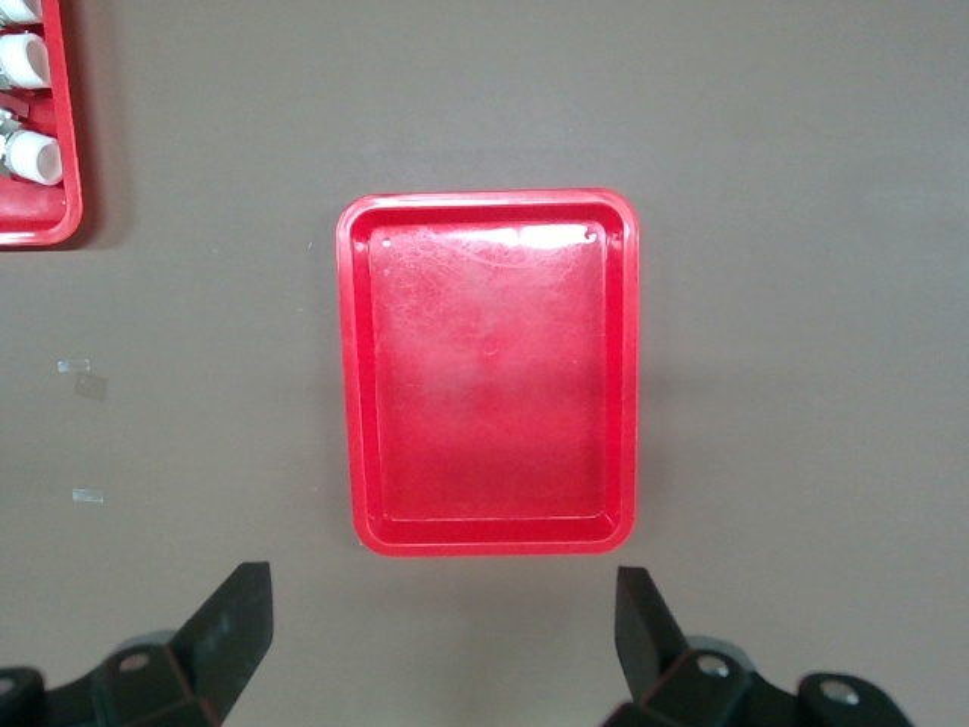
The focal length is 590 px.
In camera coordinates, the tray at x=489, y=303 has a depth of 544mm.
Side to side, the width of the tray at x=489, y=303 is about 263mm.
